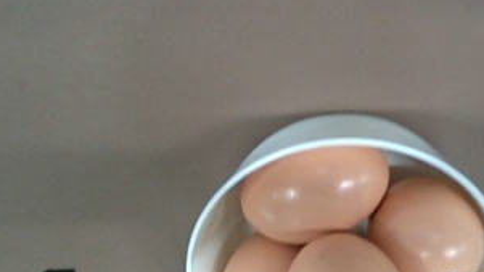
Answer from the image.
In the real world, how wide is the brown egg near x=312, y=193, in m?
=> Maybe 0.031 m.
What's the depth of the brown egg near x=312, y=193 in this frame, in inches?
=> I'd say 8.8 in.
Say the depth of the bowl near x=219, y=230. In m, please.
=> About 0.245 m from the camera.
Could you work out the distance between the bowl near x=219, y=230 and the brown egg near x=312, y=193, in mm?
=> Looks like 47 mm.
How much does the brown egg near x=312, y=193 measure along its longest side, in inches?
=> I make the brown egg near x=312, y=193 about 2.2 in.
